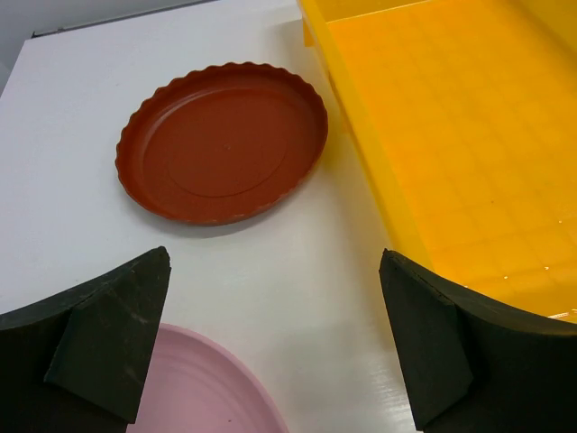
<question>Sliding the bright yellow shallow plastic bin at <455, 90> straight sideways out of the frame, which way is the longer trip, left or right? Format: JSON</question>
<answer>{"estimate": "left"}</answer>
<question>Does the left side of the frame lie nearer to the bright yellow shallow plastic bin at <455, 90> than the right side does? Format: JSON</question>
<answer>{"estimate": "no"}</answer>
